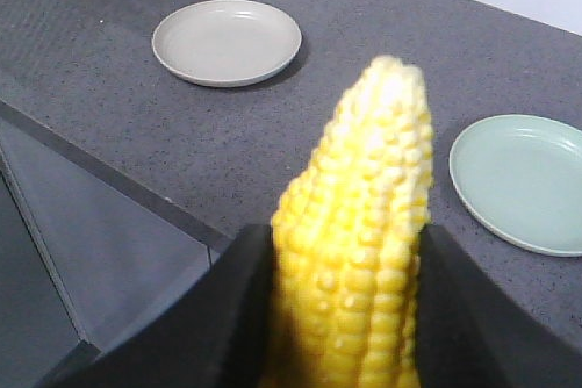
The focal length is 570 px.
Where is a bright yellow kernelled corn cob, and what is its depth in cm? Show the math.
Pixel: (350, 217)
Edge pixels: (275, 237), (417, 241)
Size in the image = √((417 − 275)² + (241 − 237)²) = 142 px
True size ≈ 2.7 cm
Distance = focal length × true size / size in the image = 570 × 2.7 / 142 = 10.8 cm
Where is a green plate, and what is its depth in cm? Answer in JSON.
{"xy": [533, 177], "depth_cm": 64.1}
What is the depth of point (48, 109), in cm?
70.3
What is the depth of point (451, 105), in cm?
73.5
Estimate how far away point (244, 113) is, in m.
0.71
